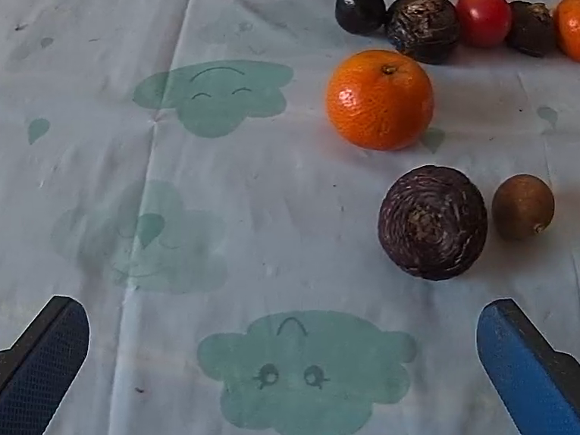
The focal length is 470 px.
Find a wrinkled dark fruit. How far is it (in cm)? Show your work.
Pixel: (433, 214)
Edges: (422, 277), (444, 166)
Size in pixels = sqrt((444 - 422)**2 + (277 - 166)**2) = 113 px
Actual size ~ 3.7 cm
Depth = focal length * actual size / size in pixels = 470 * 3.7 / 113 = 15.4 cm
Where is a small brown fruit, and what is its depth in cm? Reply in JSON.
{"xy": [522, 207], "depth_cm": 14.8}
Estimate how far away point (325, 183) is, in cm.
17.7
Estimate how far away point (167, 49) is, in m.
0.22
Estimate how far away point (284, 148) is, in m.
0.19
